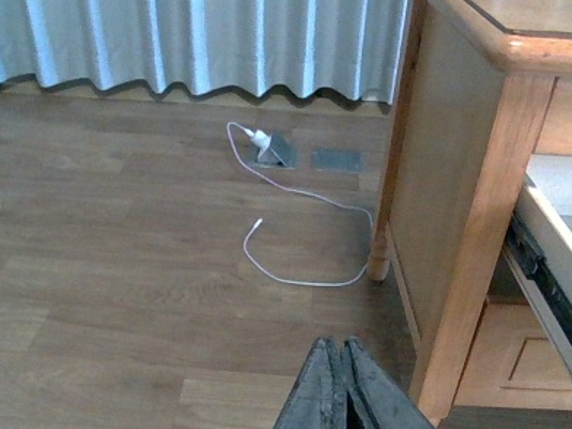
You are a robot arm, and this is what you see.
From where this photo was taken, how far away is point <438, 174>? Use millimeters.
The camera is 614 millimeters from point <438, 174>.
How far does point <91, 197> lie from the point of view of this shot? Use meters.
About 1.220 meters.
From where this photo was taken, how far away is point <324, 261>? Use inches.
Roughly 42.0 inches.
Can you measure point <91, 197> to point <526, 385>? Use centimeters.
About 92.9 centimeters, straight-line.
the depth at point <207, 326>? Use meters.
Roughly 0.904 meters from the viewpoint.
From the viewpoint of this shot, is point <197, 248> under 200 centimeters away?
yes
